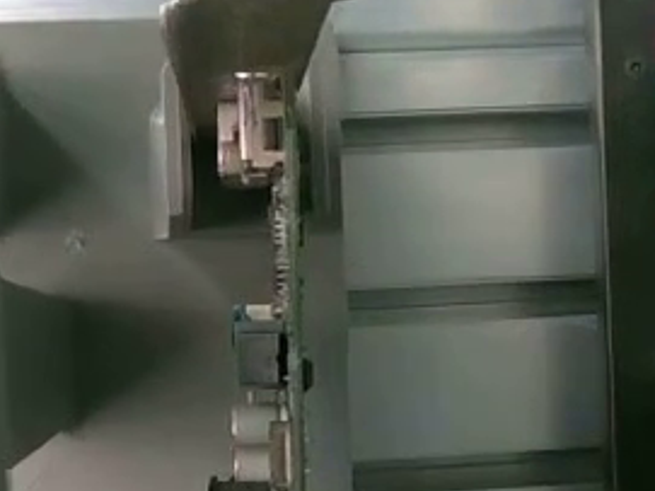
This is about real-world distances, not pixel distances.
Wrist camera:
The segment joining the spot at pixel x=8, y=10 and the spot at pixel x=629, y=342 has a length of 15.6 cm.
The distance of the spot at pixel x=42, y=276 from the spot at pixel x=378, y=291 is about 7.7 cm.
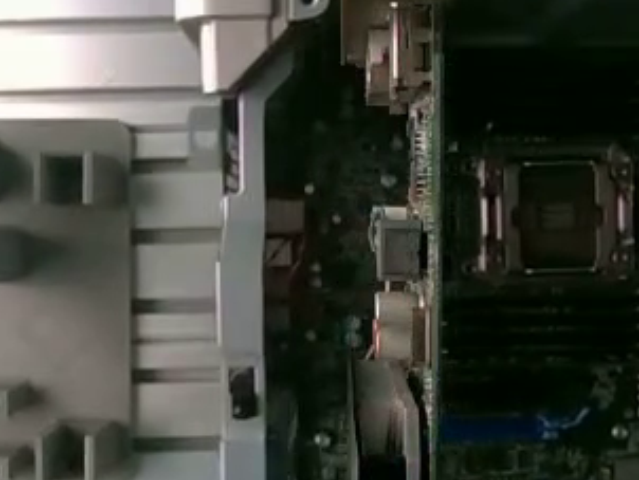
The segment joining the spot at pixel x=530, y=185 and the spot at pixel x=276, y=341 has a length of 16.2 cm.
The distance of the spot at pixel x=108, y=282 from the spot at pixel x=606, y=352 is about 27.9 cm.
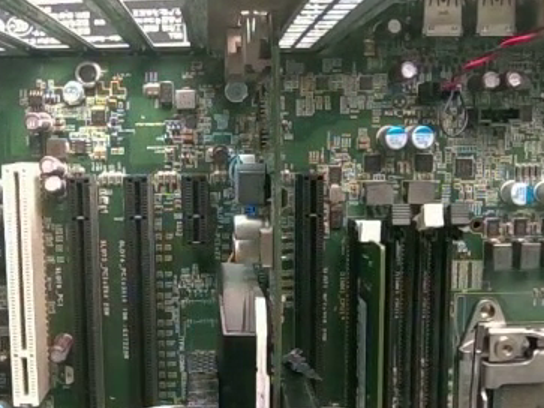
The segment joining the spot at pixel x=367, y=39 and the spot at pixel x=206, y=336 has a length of 12.3 cm.
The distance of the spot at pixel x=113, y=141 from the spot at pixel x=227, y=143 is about 4.1 cm.
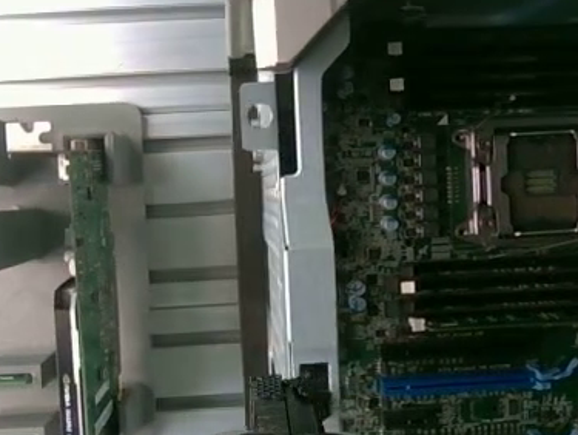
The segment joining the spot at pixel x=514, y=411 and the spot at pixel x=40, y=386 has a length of 27.8 cm.
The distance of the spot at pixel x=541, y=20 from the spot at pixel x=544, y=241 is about 12.8 cm.
